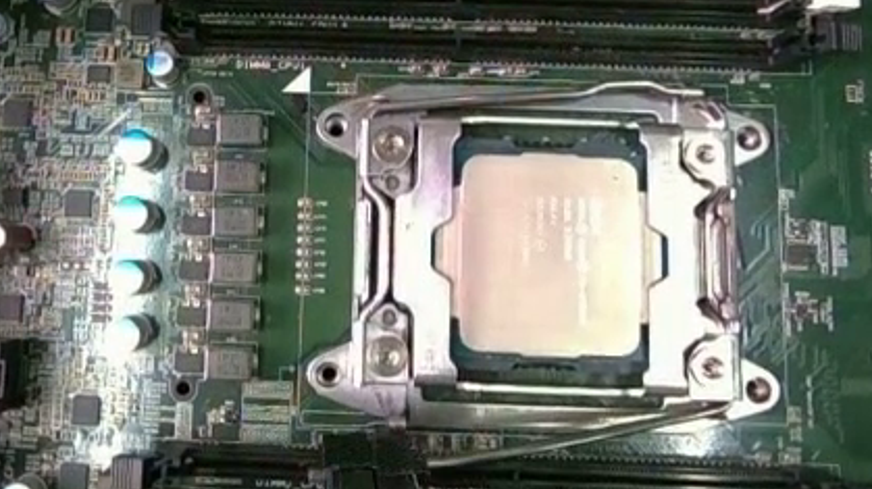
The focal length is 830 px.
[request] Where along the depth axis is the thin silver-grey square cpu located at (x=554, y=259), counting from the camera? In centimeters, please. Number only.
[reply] 17.7
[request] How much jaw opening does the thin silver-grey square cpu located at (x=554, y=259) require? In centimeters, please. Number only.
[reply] 4.3
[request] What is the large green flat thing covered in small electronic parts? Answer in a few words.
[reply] A motherboard
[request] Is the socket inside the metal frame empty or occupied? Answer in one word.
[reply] Occupied
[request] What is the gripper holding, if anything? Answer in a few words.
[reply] Nothing that can be seen
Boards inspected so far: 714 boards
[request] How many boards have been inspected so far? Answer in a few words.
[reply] 714 boards
